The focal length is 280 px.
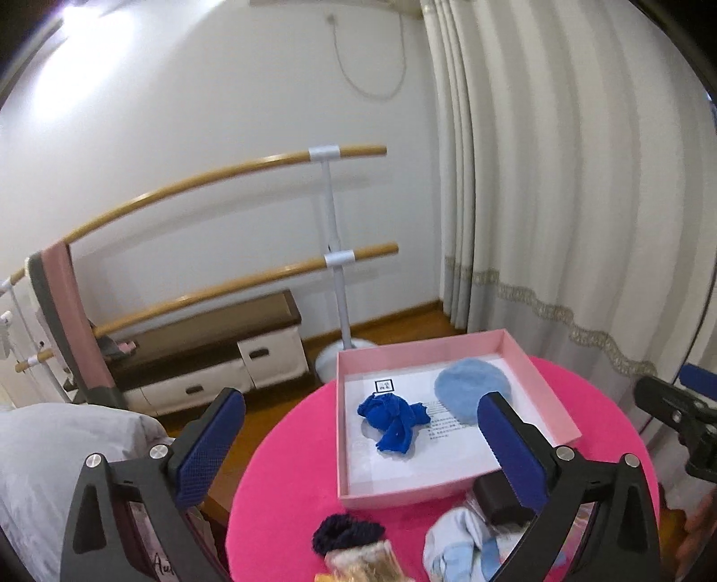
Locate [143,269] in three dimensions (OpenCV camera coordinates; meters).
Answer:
(-1.149, -0.197, 1.208)

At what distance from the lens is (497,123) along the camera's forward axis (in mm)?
1092

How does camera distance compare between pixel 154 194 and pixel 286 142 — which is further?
pixel 286 142

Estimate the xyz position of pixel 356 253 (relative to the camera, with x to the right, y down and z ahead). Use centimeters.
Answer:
(-0.1, -24.3, 131.3)

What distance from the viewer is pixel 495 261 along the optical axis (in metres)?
1.457

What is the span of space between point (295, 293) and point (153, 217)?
3.054 feet

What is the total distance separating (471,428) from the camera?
0.332m

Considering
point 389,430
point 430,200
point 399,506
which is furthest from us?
point 430,200

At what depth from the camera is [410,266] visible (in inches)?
76.06

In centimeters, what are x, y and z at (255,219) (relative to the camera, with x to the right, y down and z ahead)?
(-53.1, -45.3, 137.2)

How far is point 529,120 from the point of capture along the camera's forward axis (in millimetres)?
901

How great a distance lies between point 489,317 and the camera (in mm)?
1611

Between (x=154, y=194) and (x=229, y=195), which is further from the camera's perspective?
(x=229, y=195)

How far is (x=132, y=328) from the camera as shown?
4.146 feet

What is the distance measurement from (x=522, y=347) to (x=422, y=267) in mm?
921

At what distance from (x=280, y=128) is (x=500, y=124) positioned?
111.6cm

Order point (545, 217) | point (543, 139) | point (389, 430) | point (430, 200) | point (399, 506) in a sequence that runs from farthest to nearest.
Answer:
point (430, 200) > point (545, 217) > point (543, 139) > point (389, 430) > point (399, 506)

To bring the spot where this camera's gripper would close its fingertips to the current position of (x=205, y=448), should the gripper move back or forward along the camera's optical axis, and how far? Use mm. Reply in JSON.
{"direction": "back", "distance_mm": 57}

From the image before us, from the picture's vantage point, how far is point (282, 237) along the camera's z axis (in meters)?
1.475

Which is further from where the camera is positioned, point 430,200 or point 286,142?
point 430,200

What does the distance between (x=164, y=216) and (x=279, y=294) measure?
783 millimetres

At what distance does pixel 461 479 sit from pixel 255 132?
5.097 ft

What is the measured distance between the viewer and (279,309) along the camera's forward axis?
1414mm

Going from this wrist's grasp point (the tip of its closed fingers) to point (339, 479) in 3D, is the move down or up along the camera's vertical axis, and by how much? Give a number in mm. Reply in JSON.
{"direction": "down", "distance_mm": 143}

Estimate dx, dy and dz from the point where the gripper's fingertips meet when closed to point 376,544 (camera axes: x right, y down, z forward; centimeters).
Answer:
(1.9, 20.3, 7.9)

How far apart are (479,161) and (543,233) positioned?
495 millimetres

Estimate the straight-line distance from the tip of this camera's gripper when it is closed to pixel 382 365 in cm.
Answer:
31.9
